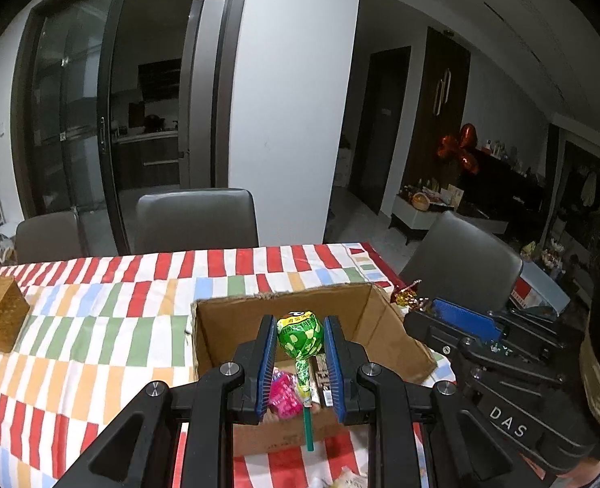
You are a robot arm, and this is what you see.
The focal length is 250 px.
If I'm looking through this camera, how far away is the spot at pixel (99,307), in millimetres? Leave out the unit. 380
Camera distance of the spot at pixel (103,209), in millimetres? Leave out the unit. 1269
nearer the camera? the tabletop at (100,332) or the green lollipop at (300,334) green lollipop
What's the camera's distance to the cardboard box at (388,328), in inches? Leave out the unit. 11.6
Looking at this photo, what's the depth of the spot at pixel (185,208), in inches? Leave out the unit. 26.1
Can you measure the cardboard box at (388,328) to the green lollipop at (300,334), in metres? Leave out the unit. 0.222
